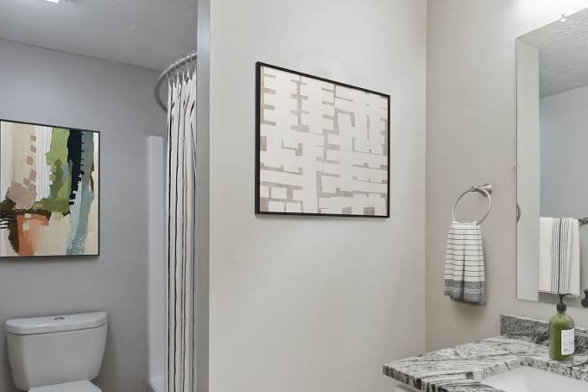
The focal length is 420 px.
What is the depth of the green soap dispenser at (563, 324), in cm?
126.9
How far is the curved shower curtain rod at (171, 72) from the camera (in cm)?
176.8
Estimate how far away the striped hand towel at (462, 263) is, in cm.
163.1
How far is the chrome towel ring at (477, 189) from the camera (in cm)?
165.1
